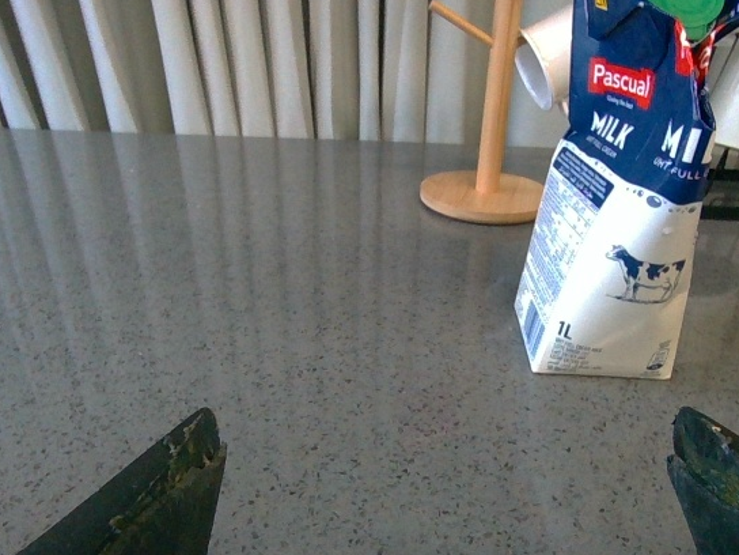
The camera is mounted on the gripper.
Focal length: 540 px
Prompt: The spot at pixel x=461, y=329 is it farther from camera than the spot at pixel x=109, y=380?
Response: Yes.

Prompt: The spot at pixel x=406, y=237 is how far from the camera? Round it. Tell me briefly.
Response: I'd estimate 46 centimetres.

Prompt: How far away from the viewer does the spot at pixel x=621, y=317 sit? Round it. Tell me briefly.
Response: 25 centimetres from the camera.

